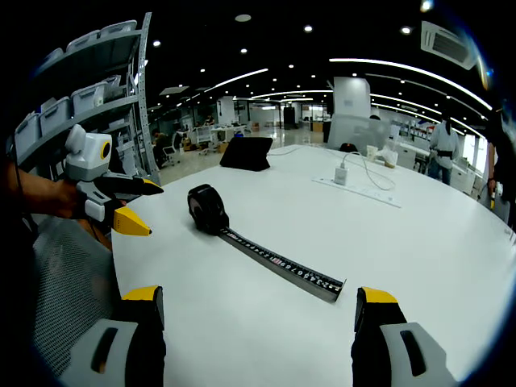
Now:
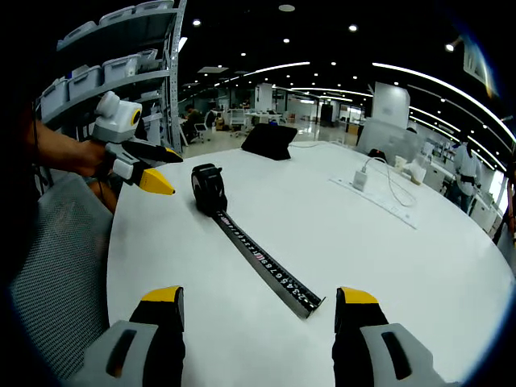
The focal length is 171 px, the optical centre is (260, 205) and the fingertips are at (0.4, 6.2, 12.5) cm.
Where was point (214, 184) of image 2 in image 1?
[214, 203]
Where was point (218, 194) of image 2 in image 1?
[220, 213]
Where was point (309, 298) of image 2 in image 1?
[332, 283]
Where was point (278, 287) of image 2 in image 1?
[303, 283]
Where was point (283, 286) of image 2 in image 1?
[307, 281]
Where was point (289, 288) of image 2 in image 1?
[313, 280]
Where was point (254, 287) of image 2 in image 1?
[276, 288]
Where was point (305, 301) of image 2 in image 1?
[330, 287]
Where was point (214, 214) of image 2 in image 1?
[219, 232]
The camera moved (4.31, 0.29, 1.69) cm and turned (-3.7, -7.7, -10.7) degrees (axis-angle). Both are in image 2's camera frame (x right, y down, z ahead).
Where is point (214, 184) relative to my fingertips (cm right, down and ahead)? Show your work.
Match in image 1: (214, 203)
Lens distortion: small
Without the rotation = (214, 203) rotated by (3.7, 7.7, 10.7) degrees = (240, 186)
Parallax in x = 240 - 214 = 26 px
Pixels from centre = 240 - 260 = -20 px
Depth = (focal length * move right - pixels from centre * move ahead) / parallax = (171 * 4.31 - (-20) * 1.69) / 26 = (737.01 - (-33.8)) / 26 = 770.81 / 26 = 29.6 cm
Right of the camera: about -8.2 cm
Down from the camera: about -3.8 cm
Offset = (right, down, depth) - fingertips = (-8.2, -3.8, 29.6) - (0.4, 6.2, 12.5) = (-8.6, -10.0, 17.1) cm
Between the fingers? no
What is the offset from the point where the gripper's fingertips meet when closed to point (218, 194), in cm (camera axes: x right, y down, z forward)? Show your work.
Match in image 1: (220, 213)
Lens distortion: small
Without the rotation = (220, 213) rotated by (3.7, 7.7, 10.7) degrees = (244, 197)
Parallax in x = 244 - 218 = 26 px
Pixels from centre = 244 - 260 = -16 px
Depth = (focal length * move right - pixels from centre * move ahead) / parallax = (171 * 4.31 - (-16) * 1.69) / 26 = (737.01 - (-27.04)) / 26 = 764.05 / 26 = 29.4 cm
Right of the camera = (x - centre x) * depth / focal length = (218 - 260) * 29.4 / 171 = -7.2 cm
Down from the camera = (y - centre y) * depth / focal length = (194 - 205) * 29.4 / 171 = -1.9 cm
Offset = (right, down, depth) - fingertips = (-7.2, -1.9, 29.4) - (0.4, 6.2, 12.5) = (-7.6, -8.1, 16.9) cm
Between the fingers? no
